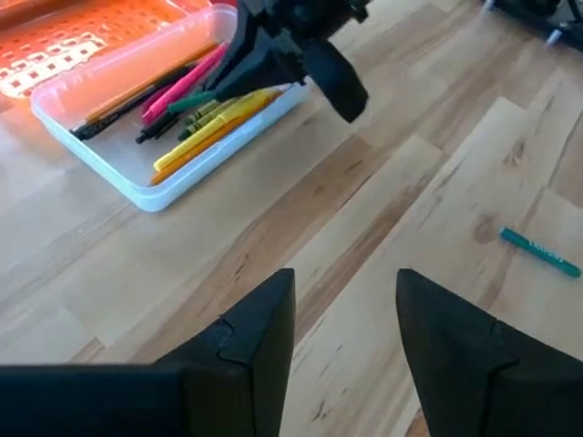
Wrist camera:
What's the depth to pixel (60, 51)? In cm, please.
In this image, the depth of pixel (60, 51) is roughly 38.5 centimeters.
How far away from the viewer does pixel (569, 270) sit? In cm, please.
Seen from the camera, pixel (569, 270) lies at a depth of 32.4 centimeters.
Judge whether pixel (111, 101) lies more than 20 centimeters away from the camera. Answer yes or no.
Yes.
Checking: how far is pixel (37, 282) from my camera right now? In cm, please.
From the lens, pixel (37, 282) is about 26.8 centimeters away.
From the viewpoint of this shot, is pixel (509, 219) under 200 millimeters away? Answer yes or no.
No.
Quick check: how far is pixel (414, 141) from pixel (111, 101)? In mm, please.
Going straight from pixel (414, 141) to pixel (111, 101) covers 285 millimeters.
